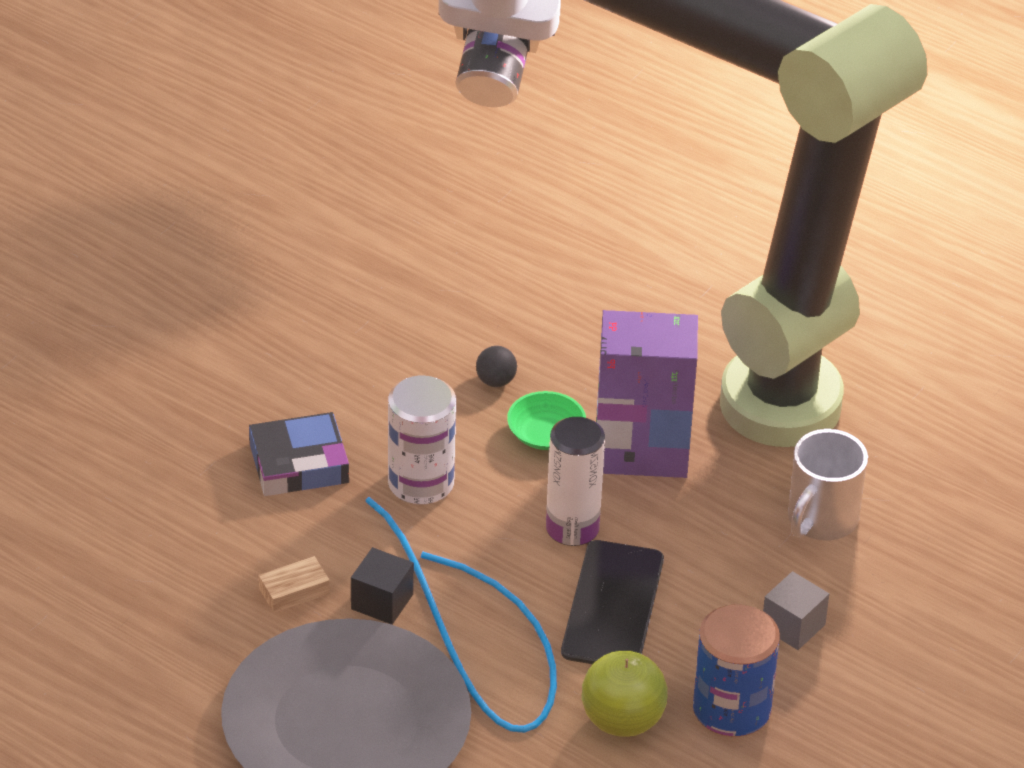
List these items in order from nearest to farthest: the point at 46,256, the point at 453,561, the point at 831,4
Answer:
the point at 453,561 < the point at 46,256 < the point at 831,4

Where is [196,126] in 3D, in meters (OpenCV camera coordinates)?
(-0.350, -0.285, 4.019)

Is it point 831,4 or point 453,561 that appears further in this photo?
point 831,4

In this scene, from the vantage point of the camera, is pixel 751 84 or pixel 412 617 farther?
pixel 751 84

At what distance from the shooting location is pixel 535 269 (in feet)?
12.674

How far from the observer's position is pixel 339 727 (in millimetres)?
3387

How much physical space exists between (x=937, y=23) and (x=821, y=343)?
2.340 ft

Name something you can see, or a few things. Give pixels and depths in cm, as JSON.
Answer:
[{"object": "bowl", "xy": [540, 416], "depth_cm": 369.4}, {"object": "block", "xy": [294, 584], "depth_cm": 349.6}]

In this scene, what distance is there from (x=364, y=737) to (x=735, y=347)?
1.890 feet

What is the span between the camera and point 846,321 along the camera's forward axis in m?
3.620

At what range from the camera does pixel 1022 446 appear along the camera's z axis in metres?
3.688

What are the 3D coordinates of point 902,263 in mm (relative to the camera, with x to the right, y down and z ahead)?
(418, -129, 3886)

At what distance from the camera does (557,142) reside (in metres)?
4.016

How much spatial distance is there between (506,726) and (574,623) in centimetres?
14.5

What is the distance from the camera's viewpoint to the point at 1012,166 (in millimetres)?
4007

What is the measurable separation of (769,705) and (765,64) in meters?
0.600

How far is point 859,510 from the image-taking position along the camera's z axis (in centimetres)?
358.7

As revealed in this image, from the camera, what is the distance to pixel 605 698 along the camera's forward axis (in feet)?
10.982
